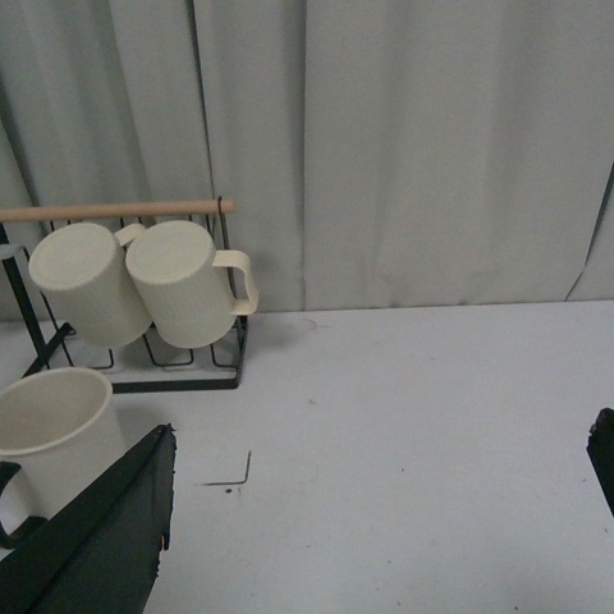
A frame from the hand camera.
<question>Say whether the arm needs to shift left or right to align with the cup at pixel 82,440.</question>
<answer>left</answer>
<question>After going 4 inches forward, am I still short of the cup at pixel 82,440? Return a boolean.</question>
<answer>true</answer>
